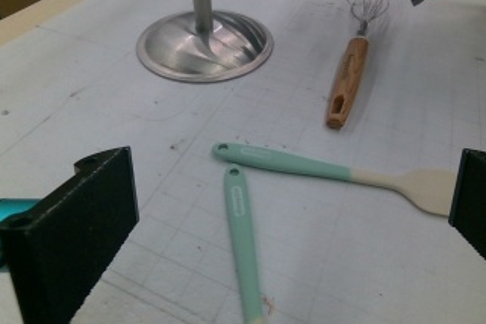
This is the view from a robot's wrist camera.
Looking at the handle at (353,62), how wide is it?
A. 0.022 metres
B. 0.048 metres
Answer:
A
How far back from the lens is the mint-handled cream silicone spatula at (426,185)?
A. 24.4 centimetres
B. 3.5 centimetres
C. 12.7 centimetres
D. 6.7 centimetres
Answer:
A
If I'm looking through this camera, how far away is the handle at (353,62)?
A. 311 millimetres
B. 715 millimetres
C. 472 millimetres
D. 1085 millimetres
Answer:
A
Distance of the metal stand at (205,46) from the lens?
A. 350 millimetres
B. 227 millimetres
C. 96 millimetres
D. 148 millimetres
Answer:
A
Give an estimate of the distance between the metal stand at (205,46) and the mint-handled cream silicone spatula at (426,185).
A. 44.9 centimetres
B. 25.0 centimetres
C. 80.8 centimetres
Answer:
B
